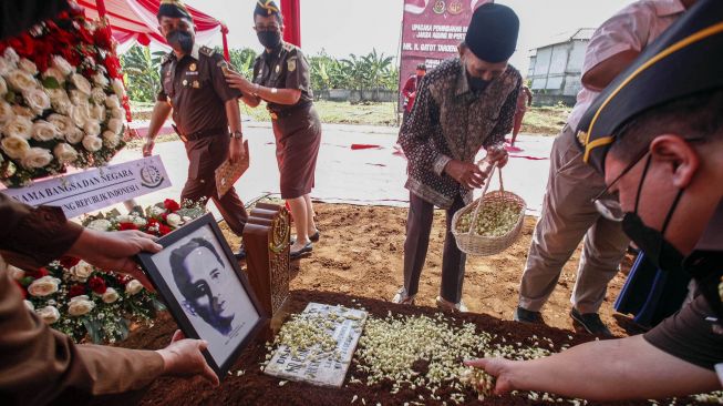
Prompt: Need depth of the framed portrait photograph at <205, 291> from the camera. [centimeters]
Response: 117.2cm

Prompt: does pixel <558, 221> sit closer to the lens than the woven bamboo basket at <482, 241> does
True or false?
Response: false

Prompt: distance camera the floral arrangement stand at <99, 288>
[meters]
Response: 1.430m

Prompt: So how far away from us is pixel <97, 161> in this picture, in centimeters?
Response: 157.1cm

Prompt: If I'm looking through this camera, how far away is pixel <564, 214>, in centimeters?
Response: 179.7cm

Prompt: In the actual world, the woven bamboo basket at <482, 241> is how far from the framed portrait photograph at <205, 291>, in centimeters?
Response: 100.8cm

